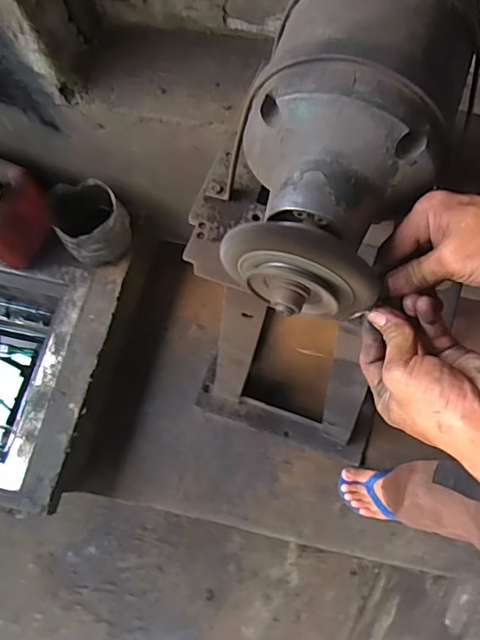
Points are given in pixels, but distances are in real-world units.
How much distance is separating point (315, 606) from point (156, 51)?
1.88 m

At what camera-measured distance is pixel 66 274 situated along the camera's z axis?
130.8 centimetres

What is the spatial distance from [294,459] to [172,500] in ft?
1.04

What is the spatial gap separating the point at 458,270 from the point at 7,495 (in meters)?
1.09

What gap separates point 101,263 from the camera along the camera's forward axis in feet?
4.22

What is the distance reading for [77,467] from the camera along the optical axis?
1.23 meters

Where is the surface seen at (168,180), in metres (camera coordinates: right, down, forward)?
(-0.161, -0.313, 1.135)

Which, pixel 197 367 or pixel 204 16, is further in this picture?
pixel 197 367

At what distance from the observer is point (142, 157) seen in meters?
1.08

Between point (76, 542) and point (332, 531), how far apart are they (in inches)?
49.10

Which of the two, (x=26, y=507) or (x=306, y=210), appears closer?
(x=306, y=210)

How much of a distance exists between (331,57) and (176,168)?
76.5 cm

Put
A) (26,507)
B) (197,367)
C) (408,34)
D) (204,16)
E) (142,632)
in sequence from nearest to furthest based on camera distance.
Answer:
(408,34), (204,16), (26,507), (197,367), (142,632)

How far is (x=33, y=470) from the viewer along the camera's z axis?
3.737ft

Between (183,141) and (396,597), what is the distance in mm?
1522

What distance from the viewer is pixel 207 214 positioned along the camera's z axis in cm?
58.3

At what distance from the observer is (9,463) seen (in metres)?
1.14

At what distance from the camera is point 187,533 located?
2009mm

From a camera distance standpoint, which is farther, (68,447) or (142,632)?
(142,632)

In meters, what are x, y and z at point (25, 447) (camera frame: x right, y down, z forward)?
(-0.491, 0.290, 1.155)

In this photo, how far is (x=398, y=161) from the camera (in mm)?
363

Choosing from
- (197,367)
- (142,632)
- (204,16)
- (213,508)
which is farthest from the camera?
(142,632)

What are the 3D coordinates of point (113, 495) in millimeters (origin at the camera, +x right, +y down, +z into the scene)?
(-310, 428, 1235)
